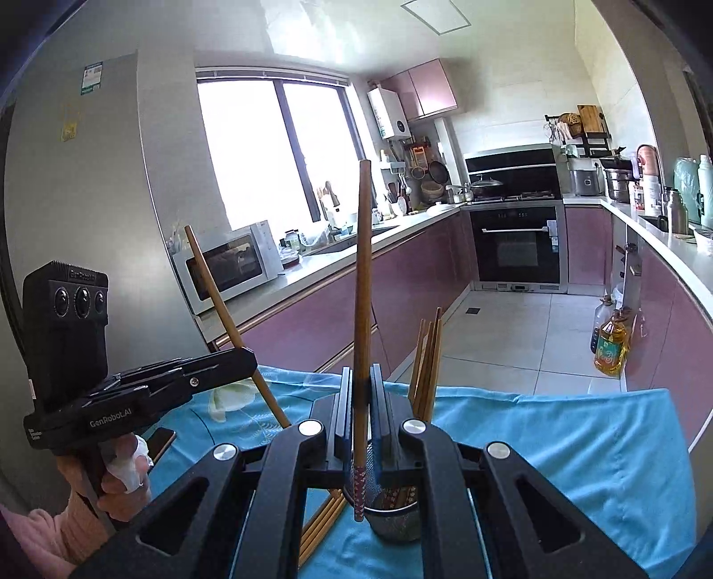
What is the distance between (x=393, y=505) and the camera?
0.211 m

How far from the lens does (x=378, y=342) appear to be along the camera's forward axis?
4.546ft

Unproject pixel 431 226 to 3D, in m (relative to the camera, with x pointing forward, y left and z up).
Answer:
(1.772, -0.500, 0.561)

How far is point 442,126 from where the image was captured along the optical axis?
223.0 centimetres

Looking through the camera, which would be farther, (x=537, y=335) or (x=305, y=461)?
(x=537, y=335)

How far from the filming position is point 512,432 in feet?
0.930

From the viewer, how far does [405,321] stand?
1574 mm

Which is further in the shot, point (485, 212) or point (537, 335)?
point (485, 212)

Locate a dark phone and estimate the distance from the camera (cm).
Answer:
(161, 441), 40.6 cm

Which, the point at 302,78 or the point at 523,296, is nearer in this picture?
the point at 302,78

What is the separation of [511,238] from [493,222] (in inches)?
7.78

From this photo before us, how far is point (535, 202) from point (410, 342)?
4.835 feet

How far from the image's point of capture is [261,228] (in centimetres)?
101.6

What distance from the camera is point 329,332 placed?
3.704ft

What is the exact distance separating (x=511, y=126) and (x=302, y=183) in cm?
202.7

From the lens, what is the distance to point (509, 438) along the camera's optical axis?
278 mm

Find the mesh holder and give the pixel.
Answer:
(397, 519)

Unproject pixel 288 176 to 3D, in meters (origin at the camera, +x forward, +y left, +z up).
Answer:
(1.709, 0.482, 0.918)

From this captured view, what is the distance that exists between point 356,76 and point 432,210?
1.548 metres
